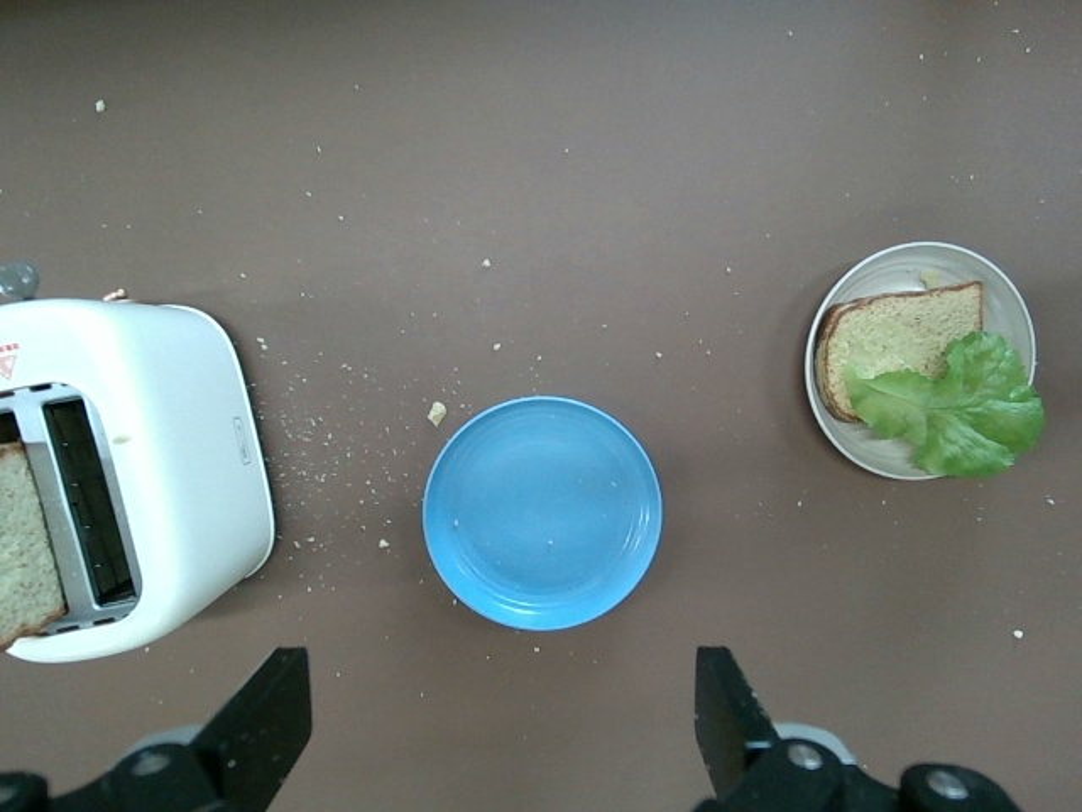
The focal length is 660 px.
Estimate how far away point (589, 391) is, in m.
0.556
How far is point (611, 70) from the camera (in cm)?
53.2
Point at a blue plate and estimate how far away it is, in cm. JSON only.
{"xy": [543, 494], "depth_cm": 55.8}
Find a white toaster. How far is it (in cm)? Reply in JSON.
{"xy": [125, 396], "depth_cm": 38.6}
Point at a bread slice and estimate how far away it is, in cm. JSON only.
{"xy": [891, 330], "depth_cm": 53.9}
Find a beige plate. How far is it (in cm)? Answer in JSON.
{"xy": [896, 269], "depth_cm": 55.0}
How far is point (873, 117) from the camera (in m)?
0.544
